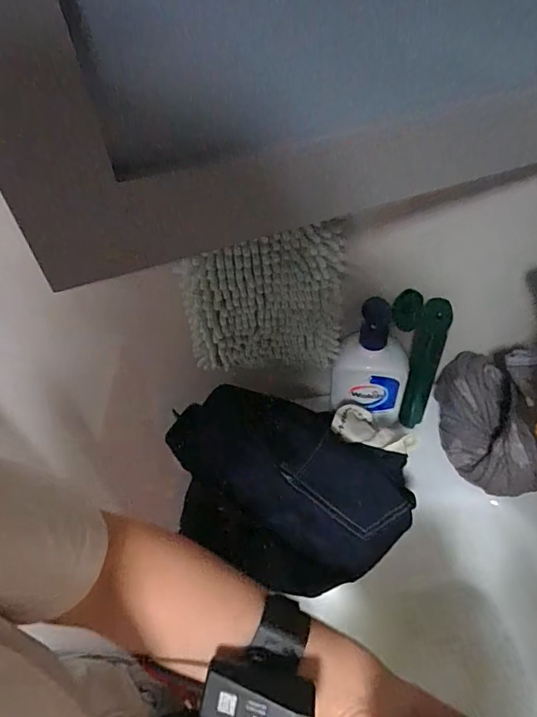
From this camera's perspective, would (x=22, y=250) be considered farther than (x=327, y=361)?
No

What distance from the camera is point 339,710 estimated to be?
32.4 cm

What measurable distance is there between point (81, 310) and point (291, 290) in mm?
213

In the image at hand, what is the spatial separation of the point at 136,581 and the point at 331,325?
0.975 ft

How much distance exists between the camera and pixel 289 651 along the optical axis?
328mm

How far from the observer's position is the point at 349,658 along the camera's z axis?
0.339 m

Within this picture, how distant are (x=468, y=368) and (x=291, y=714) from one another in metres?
0.426

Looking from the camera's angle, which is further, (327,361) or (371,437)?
(327,361)

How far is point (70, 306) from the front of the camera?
0.475 metres

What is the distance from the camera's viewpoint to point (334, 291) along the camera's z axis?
18.26 inches

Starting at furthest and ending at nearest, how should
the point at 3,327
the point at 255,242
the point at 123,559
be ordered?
the point at 3,327 > the point at 255,242 > the point at 123,559

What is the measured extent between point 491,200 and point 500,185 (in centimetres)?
1.8

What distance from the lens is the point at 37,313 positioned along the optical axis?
1.579ft

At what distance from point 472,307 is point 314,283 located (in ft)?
0.759

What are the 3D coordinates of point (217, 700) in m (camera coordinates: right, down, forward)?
(-0.031, 0.209, 0.292)

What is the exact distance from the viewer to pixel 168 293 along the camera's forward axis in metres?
0.460

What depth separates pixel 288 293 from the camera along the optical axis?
45.7 cm

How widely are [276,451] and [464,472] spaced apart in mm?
219

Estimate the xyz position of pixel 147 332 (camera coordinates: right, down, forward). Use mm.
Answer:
(-131, -28, 518)

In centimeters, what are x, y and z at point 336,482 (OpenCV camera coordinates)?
(7.0, 12.9, 49.5)

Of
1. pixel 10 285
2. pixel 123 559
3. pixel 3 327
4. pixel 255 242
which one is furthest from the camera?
pixel 3 327

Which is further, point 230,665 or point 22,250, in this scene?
point 22,250
